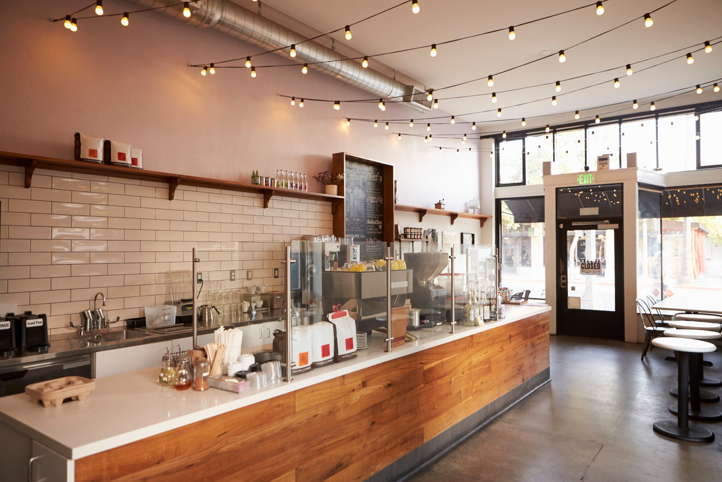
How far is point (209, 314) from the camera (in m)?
3.664
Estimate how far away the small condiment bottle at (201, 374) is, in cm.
246.1
